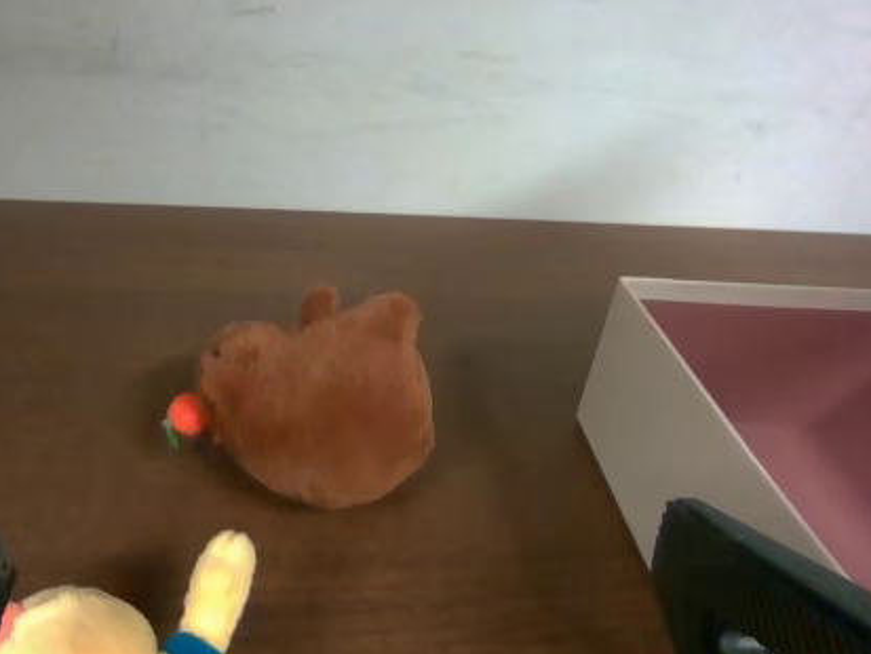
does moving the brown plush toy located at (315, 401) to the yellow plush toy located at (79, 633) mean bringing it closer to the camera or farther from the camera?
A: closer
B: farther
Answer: A
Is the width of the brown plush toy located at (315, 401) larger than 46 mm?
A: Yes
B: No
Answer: A
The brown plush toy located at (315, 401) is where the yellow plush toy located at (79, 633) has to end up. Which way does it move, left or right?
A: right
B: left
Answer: A
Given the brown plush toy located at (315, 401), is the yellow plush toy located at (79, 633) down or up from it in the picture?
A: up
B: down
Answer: B
